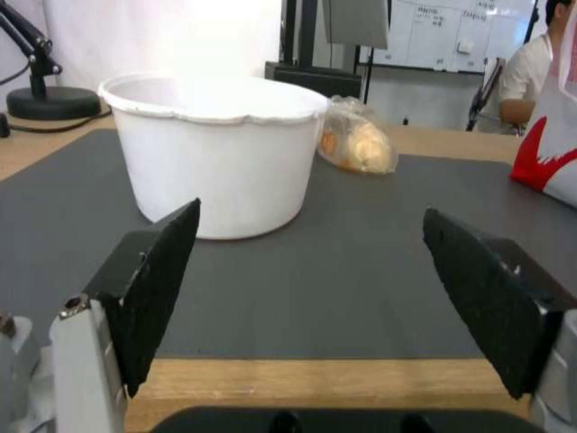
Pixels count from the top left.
What's the camera depth reading for point x=181, y=310 (cm)? Answer in a sentence. Answer: I'd say 20.4 centimetres.
Depth reading at point x=41, y=71 (cm)? Tell me briefly. Answer: About 53.9 centimetres.
Report the point-to-point distance between point x=314, y=132 and point x=346, y=150. Answer in cm. Tell me briefly. Answer: Estimated: 17.5 centimetres.
Distance between point x=41, y=71 and point x=396, y=36 please
Answer in cm. Tell me briefly. Answer: Around 282.5 centimetres.
farther from camera: point x=314, y=132 than point x=396, y=36? True or false? Answer: false
Tell me whether point x=346, y=150 is closer to the camera than point x=406, y=100. True or false? Answer: true
